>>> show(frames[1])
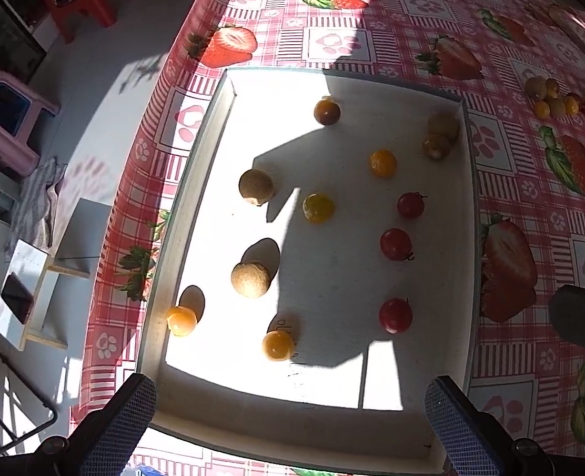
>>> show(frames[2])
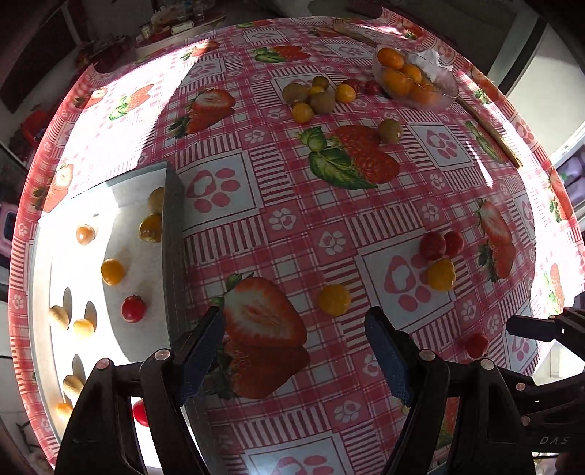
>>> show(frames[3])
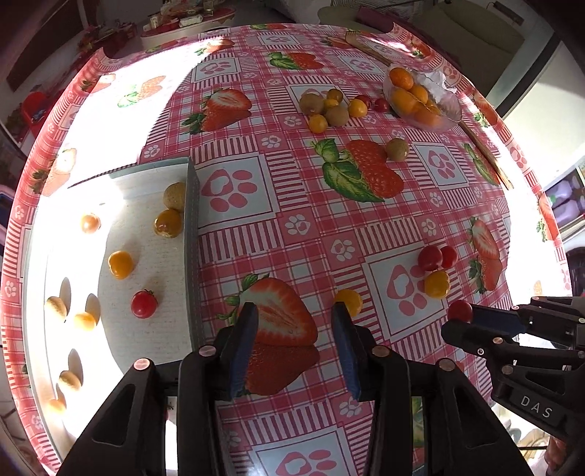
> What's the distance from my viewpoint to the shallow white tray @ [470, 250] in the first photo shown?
199 mm
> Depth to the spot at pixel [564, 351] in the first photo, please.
190 mm
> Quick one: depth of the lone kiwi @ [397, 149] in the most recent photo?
195 mm
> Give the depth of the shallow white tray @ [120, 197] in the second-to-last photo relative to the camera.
161 mm
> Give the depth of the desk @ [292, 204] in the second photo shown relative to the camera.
172 mm
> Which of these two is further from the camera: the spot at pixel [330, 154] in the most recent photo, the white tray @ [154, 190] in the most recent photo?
the spot at pixel [330, 154] in the most recent photo
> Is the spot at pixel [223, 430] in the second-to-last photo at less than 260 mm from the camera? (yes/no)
yes
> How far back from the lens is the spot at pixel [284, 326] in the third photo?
154 mm
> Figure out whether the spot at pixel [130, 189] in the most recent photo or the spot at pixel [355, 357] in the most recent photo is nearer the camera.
the spot at pixel [355, 357] in the most recent photo
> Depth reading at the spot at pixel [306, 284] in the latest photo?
165 mm
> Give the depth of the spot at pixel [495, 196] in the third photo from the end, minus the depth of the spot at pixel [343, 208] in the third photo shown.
51 mm
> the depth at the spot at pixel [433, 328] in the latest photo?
163 mm
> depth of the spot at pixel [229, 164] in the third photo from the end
260 mm
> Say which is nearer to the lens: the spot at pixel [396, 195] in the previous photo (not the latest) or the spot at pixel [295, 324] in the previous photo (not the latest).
the spot at pixel [295, 324] in the previous photo (not the latest)
